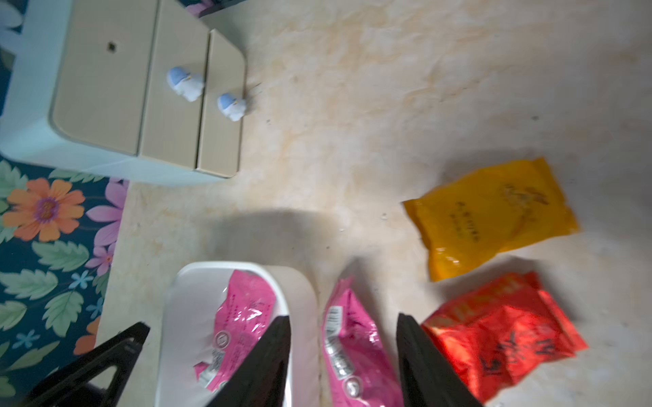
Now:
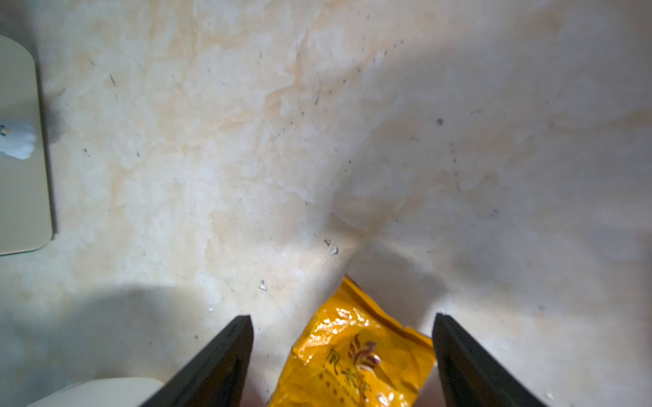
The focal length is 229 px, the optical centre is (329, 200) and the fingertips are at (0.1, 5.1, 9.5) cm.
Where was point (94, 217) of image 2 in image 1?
[267, 163]
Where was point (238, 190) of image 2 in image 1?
[375, 153]
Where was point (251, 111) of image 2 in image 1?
[392, 103]
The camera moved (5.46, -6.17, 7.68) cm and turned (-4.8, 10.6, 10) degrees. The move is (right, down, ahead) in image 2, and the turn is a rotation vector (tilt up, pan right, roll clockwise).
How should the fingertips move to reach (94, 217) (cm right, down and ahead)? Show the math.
Same point in image 1: (267, 163)
Lens distortion: small
With the camera's turn undone = (267, 163) rotated by (4.8, -10.6, -10) degrees = (209, 156)
Parallax in x = 209 - 94 = 115 px
Pixels from centre = 209 - 329 = -120 px
Depth = (focal length * move right - pixels from centre * move ahead) / parallax = (229 * 5.46 - (-120) * 7.68) / 115 = (1250.34 - (-921.6)) / 115 = 2171.94 / 115 = 18.9 cm
Right of the camera = (x - centre x) * depth / focal length = (94 - 329) * 18.9 / 229 = -19.4 cm
Down from the camera = (y - centre y) * depth / focal length = (217 - 200) * 18.9 / 229 = 1.4 cm
Offset = (right, down, depth) - fingertips = (-19.4, 1.4, 18.9) - (0.1, 5.1, 9.5) = (-19.5, -3.7, 9.4) cm
Would closing now pinch that exact spot? no
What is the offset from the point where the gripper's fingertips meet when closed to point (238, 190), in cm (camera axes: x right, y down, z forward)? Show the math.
Same point in image 1: (375, 153)
Lens distortion: small
With the camera's turn undone = (375, 153) rotated by (4.8, -10.6, -10) degrees = (322, 130)
Parallax in x = 322 - 238 = 84 px
Pixels from centre = 322 - 329 = -7 px
Depth = (focal length * move right - pixels from centre * move ahead) / parallax = (229 * 5.46 - (-7) * 7.68) / 84 = (1250.34 - (-53.76)) / 84 = 1304.1 / 84 = 15.5 cm
Right of the camera = (x - centre x) * depth / focal length = (238 - 329) * 15.5 / 229 = -6.2 cm
Down from the camera = (y - centre y) * depth / focal length = (190 - 200) * 15.5 / 229 = -0.7 cm
Offset = (right, down, depth) - fingertips = (-6.2, -0.7, 15.5) - (0.1, 5.1, 9.5) = (-6.3, -5.8, 6.0) cm
Would closing now pinch that exact spot? no
